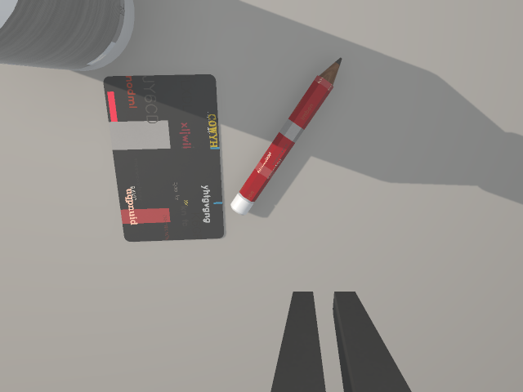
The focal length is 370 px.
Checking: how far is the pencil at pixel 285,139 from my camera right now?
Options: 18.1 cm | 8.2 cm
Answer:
18.1 cm
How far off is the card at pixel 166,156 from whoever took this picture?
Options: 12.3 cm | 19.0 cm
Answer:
19.0 cm
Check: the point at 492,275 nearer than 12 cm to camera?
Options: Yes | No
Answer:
No
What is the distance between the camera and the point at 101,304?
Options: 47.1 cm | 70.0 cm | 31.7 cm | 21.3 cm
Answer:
21.3 cm
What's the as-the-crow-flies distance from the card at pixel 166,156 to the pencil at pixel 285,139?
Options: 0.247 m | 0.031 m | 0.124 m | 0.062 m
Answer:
0.062 m
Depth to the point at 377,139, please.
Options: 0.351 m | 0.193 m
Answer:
0.193 m
